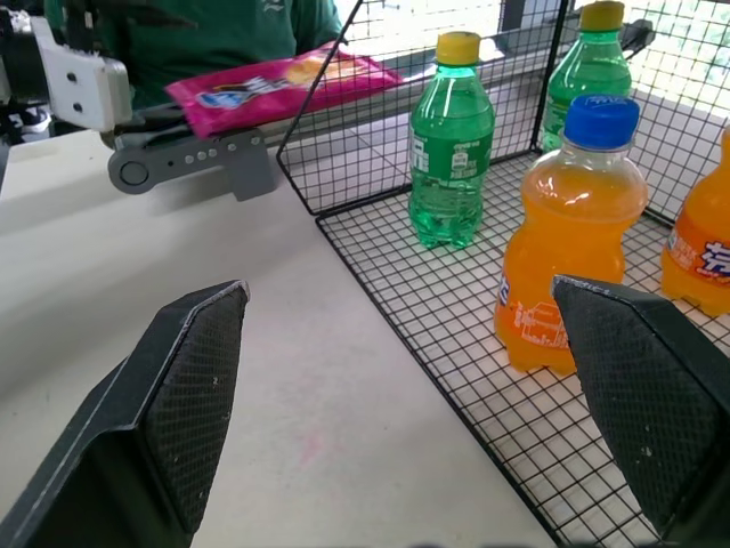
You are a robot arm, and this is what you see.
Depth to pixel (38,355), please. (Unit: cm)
approx. 31.8 centimetres
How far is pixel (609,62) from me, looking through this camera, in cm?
approx. 35.8 centimetres
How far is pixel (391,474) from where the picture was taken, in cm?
approx. 24.2 centimetres
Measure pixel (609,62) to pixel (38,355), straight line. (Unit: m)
approx. 0.491 metres
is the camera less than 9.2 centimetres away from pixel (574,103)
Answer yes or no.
no
